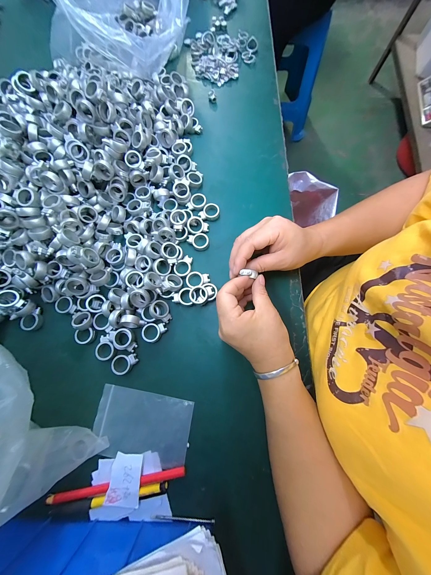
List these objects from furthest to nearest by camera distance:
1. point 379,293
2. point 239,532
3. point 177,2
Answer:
point 177,2 → point 239,532 → point 379,293

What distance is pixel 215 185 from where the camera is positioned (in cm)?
33.2

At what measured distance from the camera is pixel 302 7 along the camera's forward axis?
2.289 ft

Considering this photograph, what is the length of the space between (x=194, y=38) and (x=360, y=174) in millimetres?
1136

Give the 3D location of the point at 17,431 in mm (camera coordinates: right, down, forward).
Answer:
(-157, 114, 155)

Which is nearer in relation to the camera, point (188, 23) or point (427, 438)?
point (427, 438)

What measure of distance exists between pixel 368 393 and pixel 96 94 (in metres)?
0.488

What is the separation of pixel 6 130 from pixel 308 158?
51.98 inches

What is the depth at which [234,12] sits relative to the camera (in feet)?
1.375

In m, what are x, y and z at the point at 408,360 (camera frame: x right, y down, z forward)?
(0.147, 0.056, 0.148)

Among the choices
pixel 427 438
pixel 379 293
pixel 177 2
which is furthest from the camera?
pixel 177 2

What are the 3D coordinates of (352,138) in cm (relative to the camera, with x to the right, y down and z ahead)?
(83.3, -90.4, 118.2)

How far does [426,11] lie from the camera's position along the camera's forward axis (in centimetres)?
119.5

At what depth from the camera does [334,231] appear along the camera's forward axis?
0.830 feet

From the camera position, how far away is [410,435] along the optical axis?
12.5 centimetres

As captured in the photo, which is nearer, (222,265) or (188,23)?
(222,265)

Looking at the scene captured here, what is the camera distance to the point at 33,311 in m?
0.284

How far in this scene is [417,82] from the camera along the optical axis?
93.8 cm

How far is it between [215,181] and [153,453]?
40.7cm

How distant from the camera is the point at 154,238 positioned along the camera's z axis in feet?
0.959

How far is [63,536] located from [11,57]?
0.848 meters

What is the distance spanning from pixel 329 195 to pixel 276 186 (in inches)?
14.35

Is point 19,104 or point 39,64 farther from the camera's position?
point 39,64
